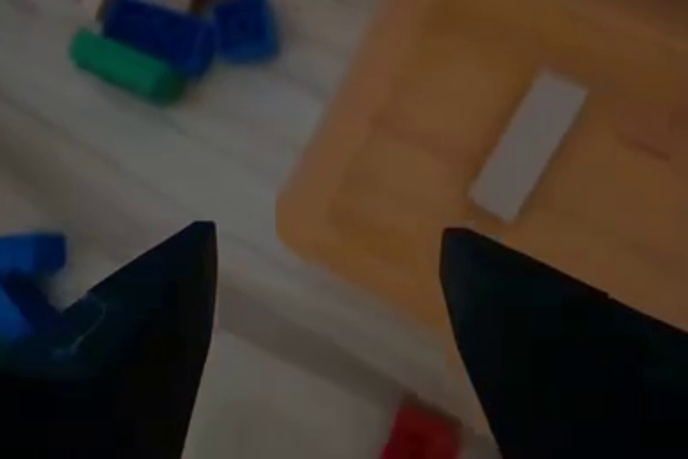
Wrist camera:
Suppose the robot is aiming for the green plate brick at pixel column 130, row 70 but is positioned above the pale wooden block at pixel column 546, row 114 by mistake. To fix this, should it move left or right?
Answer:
Left
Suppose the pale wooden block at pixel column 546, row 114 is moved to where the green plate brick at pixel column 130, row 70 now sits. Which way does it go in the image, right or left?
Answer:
Left
